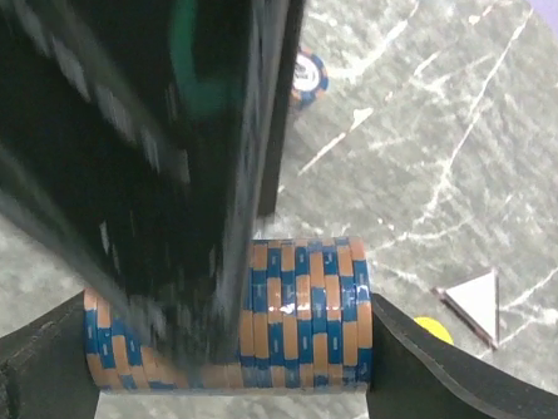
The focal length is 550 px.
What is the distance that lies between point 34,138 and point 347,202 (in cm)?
35.6

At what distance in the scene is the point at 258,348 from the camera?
122 millimetres

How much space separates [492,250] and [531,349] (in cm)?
8.5

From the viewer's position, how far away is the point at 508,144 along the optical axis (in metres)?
0.52

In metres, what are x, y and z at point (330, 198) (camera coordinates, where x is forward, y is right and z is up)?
(0.417, 0.038, 0.008)

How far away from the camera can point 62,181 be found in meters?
0.08

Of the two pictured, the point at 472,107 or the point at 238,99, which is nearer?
the point at 238,99

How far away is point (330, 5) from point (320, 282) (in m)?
0.41

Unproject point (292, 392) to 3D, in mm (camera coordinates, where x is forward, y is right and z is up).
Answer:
(129, 3, -44)

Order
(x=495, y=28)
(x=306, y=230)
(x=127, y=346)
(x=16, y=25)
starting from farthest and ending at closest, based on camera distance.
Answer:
1. (x=495, y=28)
2. (x=306, y=230)
3. (x=127, y=346)
4. (x=16, y=25)

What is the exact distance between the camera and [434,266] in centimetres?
43.4

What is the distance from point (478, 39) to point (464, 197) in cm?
18.1

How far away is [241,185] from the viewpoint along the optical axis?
81 millimetres

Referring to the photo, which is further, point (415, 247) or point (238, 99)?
point (415, 247)

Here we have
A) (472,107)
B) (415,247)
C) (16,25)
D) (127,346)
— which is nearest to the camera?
(16,25)

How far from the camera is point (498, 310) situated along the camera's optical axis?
1.459 ft

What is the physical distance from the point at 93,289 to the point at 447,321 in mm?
376

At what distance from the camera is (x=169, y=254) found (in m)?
0.09

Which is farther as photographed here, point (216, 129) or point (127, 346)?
point (127, 346)

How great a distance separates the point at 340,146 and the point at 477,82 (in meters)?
0.18

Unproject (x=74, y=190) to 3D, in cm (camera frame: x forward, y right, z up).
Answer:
(8.1, -3.1, 0.3)

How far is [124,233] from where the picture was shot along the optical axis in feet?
0.27

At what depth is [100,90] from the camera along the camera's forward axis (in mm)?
74
